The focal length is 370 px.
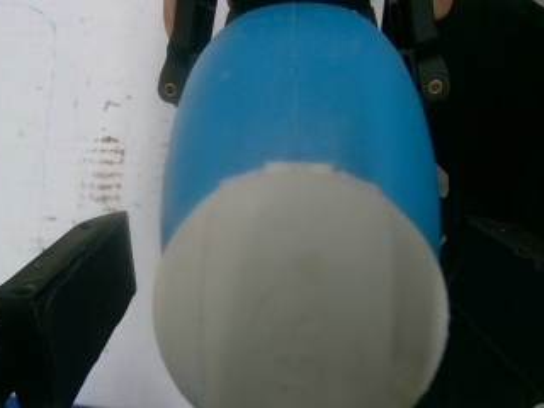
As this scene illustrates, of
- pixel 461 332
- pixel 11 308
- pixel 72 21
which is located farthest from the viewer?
pixel 461 332

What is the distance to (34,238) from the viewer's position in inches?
13.66

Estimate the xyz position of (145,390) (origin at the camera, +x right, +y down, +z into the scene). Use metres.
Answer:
(-0.124, 0.183, 0.354)

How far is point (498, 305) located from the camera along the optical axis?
0.078 m

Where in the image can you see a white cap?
[301,288]

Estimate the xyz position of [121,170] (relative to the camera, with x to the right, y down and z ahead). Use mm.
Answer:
(-144, -32, 345)

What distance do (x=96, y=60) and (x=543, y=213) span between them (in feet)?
1.559

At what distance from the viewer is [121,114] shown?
0.344m

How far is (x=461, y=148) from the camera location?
47.5cm

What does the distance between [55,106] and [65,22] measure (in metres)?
0.079

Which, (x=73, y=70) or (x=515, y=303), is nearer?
(x=515, y=303)

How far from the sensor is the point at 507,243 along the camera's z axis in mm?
76

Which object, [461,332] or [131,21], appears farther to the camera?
[461,332]

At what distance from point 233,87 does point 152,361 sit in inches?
13.55

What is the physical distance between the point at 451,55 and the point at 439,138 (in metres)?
0.101

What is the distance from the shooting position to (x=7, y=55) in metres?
0.339

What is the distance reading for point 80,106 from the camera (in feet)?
1.124

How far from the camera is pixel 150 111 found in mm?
344
